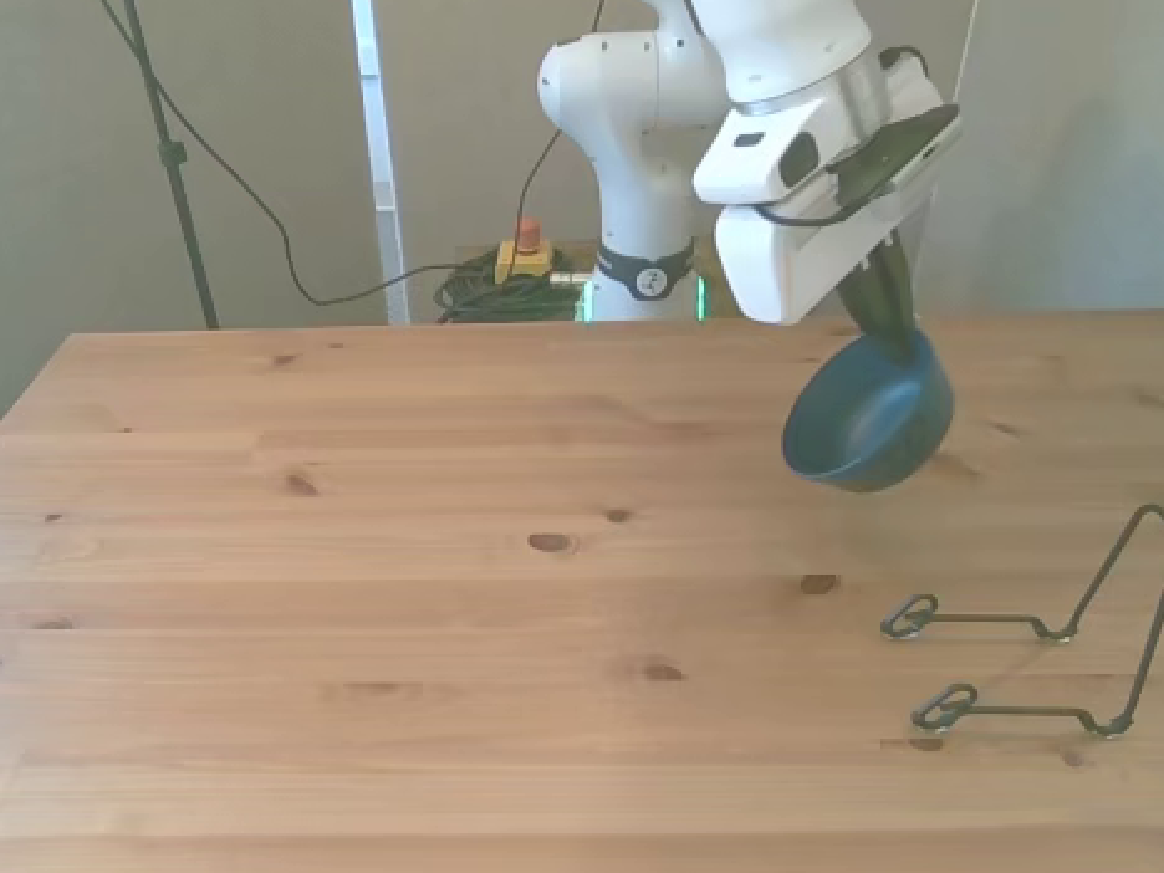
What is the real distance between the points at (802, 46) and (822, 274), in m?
0.138
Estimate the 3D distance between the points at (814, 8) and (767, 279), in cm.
15.1
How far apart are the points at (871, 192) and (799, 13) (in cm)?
13.5
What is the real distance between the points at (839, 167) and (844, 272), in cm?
7.4
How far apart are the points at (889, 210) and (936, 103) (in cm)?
7.9
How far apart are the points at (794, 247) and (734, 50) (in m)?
0.120
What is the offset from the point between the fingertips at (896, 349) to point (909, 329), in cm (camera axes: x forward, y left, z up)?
-1.3, -0.3, 1.3
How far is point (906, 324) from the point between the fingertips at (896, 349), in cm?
2.3
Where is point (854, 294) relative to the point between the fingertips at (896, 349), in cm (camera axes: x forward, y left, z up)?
-3.5, 4.2, 3.5
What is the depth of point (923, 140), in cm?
63.9
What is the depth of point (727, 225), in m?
0.591
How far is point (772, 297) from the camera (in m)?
0.588
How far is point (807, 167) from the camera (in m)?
0.565
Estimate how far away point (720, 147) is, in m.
0.597
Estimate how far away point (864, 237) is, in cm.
62.3
